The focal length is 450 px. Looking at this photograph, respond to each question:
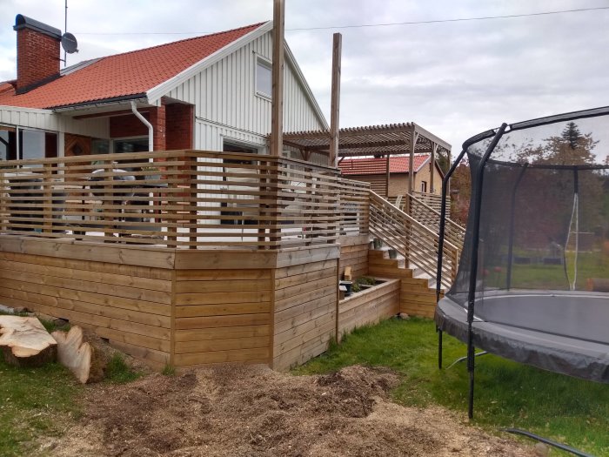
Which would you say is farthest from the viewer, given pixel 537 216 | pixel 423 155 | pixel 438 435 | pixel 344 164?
pixel 423 155

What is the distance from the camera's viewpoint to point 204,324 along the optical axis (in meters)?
4.62

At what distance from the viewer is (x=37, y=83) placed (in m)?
11.8

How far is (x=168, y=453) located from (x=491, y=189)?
11.3 feet

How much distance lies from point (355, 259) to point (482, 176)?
498 centimetres

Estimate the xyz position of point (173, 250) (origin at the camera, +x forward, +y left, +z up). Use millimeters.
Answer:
(4480, 1314, -218)

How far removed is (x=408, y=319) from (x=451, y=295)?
3.30 meters

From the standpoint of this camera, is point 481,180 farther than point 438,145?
No

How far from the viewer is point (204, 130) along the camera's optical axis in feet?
31.9

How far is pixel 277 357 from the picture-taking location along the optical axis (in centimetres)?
499

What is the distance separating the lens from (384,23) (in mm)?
11820

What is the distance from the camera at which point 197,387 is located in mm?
4297

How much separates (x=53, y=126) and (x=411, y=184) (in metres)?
7.72

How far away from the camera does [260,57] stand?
1154 centimetres

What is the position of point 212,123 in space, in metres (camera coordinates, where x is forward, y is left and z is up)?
(9.92, 2.04, 2.34)

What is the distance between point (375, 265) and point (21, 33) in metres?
10.6

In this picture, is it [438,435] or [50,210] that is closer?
[438,435]

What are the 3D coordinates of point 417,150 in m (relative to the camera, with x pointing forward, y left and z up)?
(13.68, -3.45, 2.40)

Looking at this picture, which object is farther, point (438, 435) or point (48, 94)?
point (48, 94)

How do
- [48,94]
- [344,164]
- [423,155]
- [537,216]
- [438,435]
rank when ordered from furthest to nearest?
[423,155] > [344,164] > [48,94] > [537,216] > [438,435]

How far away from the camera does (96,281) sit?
507 cm

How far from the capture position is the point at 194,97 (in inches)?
371

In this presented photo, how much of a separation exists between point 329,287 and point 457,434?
2.91m
